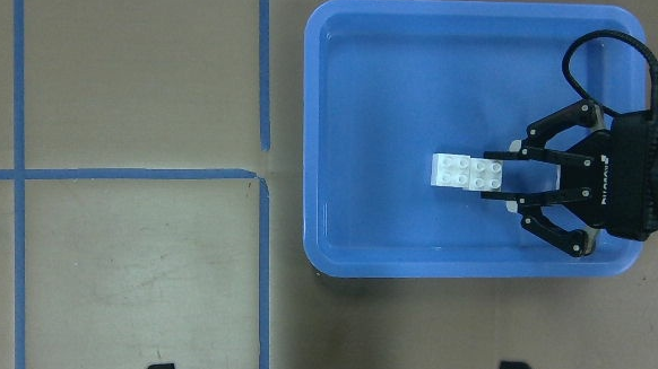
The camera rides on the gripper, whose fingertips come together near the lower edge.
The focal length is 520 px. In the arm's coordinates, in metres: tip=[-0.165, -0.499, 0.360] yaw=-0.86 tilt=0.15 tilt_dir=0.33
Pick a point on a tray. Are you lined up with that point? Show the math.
Tray: pixel (410, 79)
Going straight down, the gripper lands at: (294, 246)
Error right in the picture ≈ 0.119 m
Error up in the picture ≈ 0.168 m
Picture right, in the arm's axes = (cos(yaw), sin(yaw)) = (cos(-0.86), sin(-0.86)) = (0.652, -0.758)
Picture up, in the arm's axes = (-sin(yaw), cos(yaw)) = (0.758, 0.652)
Move = error right * picture right + error up * picture up = 0.119 * (0.652, -0.758) + 0.168 * (0.758, 0.652) = (0.205, 0.019) m
Target = tip + move = (-0.165, -0.499) + (0.205, 0.019) = (0.040, -0.480) m
Distance to move = sqrt(0.205^2 + 0.019^2) = 0.206 m
Lined up (within 0.02 m)? 0.206 >= 0.02, so no
